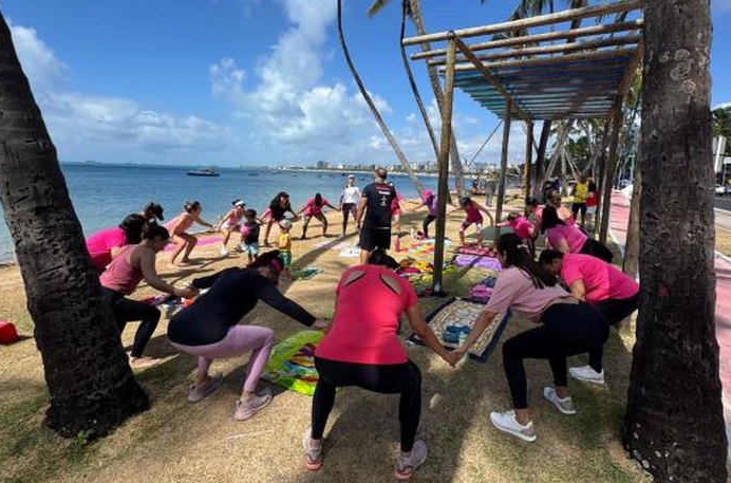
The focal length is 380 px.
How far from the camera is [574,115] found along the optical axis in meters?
10.7

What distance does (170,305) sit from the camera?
5.65m

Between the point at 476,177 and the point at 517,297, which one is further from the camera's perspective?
the point at 476,177

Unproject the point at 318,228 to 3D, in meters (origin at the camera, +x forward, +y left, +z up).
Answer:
(13.75, 1.64, 0.47)

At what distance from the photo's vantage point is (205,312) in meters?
2.92

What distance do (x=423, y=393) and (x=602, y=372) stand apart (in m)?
1.84

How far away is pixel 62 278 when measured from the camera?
280cm

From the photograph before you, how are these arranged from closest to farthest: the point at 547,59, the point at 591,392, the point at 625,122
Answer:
the point at 591,392, the point at 547,59, the point at 625,122

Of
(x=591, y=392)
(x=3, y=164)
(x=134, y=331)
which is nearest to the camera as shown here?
(x=3, y=164)

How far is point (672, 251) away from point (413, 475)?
219cm

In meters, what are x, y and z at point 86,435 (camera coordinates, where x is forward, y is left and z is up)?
(2.91, 1.99, -1.39)

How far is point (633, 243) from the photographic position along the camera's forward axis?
4.47m

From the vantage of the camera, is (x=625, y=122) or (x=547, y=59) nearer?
(x=547, y=59)

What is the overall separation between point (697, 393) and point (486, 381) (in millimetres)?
1675

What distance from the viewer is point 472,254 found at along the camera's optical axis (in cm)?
869

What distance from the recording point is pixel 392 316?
230cm

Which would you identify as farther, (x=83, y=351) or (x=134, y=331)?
(x=134, y=331)

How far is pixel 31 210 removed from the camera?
268 cm

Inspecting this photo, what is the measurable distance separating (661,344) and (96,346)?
3905mm

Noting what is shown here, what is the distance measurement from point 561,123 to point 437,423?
2448cm

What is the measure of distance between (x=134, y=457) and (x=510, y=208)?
2126cm

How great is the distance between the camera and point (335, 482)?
251cm

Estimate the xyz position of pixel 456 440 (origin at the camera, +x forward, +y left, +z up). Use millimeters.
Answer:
(2862, -690, -1481)
